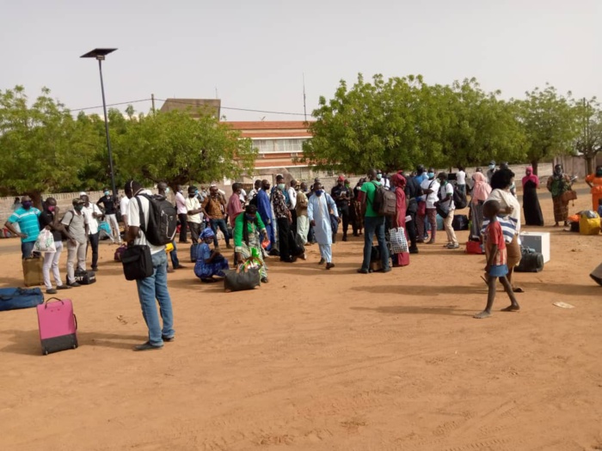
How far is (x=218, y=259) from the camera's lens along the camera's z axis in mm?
11133

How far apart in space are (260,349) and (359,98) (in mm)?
26514

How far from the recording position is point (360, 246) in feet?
49.1

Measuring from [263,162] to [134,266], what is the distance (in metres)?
53.7

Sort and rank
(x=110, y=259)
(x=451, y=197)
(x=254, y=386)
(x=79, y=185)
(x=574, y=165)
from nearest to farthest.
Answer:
(x=254, y=386), (x=451, y=197), (x=110, y=259), (x=79, y=185), (x=574, y=165)

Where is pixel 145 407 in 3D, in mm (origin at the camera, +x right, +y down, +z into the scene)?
(-1400, 1644, 5199)

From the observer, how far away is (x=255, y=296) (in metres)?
9.67

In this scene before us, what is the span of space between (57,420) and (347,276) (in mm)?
6703

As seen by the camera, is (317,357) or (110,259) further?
(110,259)

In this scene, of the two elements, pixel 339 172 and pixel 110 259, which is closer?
pixel 110 259

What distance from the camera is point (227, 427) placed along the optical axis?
468cm

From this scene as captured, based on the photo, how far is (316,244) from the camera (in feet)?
52.8

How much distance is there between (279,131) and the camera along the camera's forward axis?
2386 inches

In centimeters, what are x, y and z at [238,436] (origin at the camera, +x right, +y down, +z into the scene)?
(-49, 165, 451)

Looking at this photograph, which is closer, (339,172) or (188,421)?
(188,421)

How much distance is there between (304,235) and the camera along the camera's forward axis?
13258mm

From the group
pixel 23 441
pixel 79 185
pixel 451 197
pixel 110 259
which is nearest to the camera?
pixel 23 441

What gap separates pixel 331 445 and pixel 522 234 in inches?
299

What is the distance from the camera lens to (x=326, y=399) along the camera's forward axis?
5.11 metres

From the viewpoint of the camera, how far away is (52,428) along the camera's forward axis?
491 centimetres

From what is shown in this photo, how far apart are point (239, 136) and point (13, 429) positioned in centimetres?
2909

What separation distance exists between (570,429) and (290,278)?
23.6ft

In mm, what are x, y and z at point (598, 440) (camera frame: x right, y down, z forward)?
(2134, 1540, 4129)
